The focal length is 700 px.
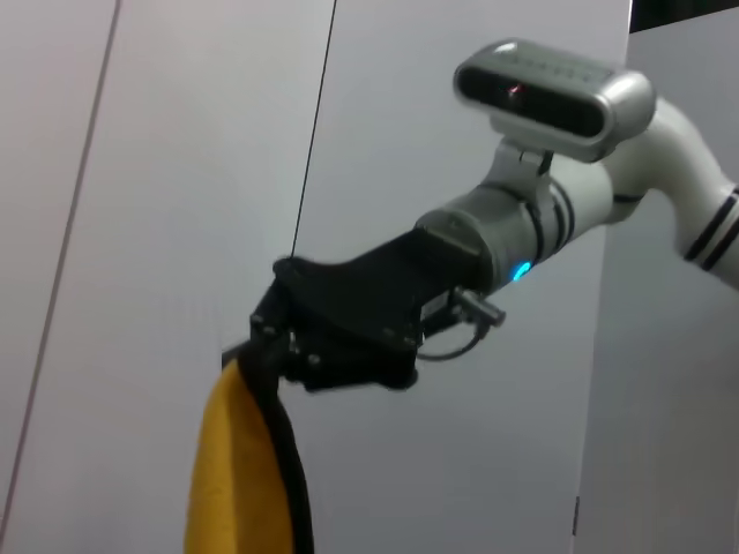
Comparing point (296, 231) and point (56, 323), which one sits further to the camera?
point (296, 231)

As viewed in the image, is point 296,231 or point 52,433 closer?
point 52,433

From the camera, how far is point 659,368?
944 millimetres

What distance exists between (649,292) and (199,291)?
59.9 cm

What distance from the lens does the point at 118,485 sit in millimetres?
641

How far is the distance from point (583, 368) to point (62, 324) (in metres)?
0.56

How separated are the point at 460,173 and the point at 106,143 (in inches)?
16.93

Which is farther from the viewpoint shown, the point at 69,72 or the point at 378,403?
the point at 378,403

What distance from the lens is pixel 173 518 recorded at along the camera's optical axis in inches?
28.62

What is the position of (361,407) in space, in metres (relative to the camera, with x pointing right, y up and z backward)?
(0.000, -0.155, -0.853)

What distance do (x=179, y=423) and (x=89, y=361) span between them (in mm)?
151

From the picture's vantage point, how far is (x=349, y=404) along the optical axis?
2.808 ft

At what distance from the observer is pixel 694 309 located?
3.095 feet

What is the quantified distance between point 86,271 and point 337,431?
38.5 centimetres

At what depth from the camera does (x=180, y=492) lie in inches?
29.01

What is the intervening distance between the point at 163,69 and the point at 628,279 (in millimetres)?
653

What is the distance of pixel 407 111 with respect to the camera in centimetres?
88.4

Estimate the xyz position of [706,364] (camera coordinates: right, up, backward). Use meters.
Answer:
(0.455, -0.111, -0.939)

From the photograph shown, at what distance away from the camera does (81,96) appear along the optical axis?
57.2 cm

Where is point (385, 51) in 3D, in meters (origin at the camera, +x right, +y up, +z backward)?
(0.030, 0.291, -0.896)

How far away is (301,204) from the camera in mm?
893
